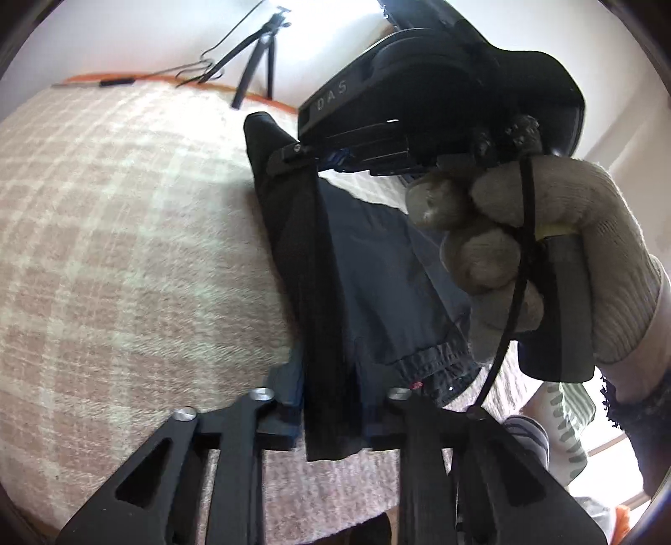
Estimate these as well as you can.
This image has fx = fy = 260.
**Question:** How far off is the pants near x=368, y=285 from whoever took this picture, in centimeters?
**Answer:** Around 24.5 centimeters.

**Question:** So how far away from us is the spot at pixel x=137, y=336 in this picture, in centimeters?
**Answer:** 12.0 centimeters from the camera.

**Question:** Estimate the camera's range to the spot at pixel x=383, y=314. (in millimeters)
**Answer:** The depth is 233 millimeters.

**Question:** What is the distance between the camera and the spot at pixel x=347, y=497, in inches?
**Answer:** That's 5.0 inches.

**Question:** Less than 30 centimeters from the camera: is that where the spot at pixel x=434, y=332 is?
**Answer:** yes

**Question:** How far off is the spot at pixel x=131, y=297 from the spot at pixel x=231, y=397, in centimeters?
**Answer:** I get 8.9 centimeters.

